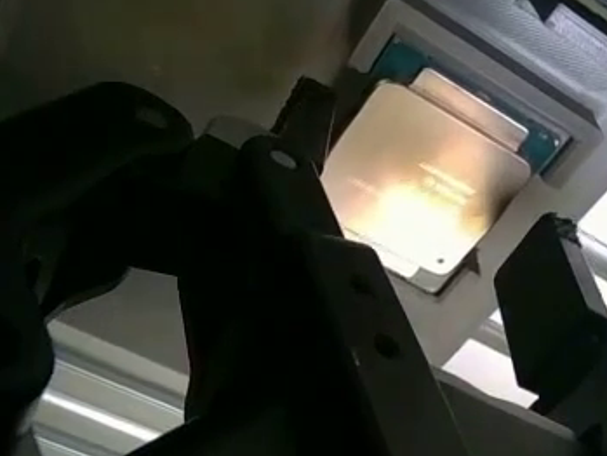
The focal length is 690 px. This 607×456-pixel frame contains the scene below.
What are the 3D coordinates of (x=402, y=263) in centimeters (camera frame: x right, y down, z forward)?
(2.5, 0.9, 16.9)

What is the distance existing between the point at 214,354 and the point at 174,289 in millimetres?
105

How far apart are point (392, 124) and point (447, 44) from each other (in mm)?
21

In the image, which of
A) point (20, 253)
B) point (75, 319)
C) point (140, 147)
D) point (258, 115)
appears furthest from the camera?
point (75, 319)

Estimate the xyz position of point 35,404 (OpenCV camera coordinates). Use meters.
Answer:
(-0.024, 0.016, 0.068)

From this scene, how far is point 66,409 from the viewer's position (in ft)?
0.79

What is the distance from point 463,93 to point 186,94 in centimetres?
6.5

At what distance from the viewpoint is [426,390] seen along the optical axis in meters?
0.08

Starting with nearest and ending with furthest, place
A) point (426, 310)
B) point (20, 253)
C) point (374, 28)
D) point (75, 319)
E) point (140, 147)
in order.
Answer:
point (20, 253) < point (140, 147) < point (374, 28) < point (426, 310) < point (75, 319)

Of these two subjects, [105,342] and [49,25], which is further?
[105,342]

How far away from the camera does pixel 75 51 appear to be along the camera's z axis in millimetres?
162

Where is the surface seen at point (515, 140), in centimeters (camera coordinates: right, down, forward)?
(4.7, -2.0, 14.8)

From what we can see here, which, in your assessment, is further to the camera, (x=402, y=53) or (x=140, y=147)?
(x=402, y=53)

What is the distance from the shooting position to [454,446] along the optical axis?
0.229ft

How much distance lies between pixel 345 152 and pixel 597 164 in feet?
0.21

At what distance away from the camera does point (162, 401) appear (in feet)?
0.78

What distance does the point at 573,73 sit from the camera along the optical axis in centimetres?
14.8

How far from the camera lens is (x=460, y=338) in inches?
7.77

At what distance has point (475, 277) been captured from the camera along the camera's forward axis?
0.569 feet

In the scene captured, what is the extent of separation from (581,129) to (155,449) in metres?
0.12

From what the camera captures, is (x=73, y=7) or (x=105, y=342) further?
(x=105, y=342)

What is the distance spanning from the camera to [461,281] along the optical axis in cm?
17.3

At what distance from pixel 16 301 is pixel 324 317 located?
3.1 centimetres
